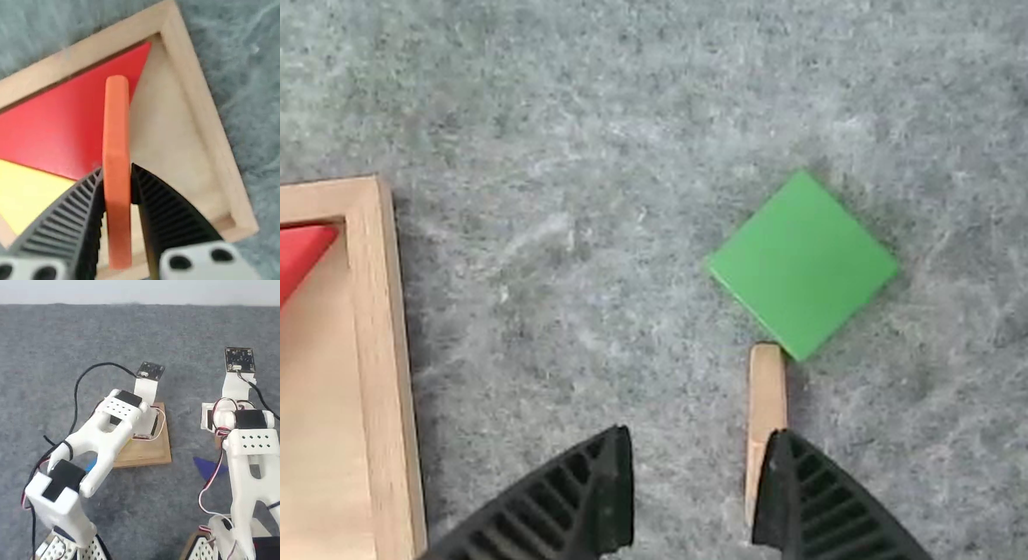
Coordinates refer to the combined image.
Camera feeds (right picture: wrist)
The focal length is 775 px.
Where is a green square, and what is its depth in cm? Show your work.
Location: (801, 262)
Edges: (752, 314), (853, 215)
Size in pixels = √((853 − 752)² + (314 − 215)²) = 141 px
True size ≈ 3.6 cm
Distance from the camera = focal length × true size / size in pixels = 775 × 3.6 / 141 = 19.8 cm
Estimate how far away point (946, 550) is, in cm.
20.2
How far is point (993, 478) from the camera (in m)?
0.201
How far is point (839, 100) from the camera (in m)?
0.207
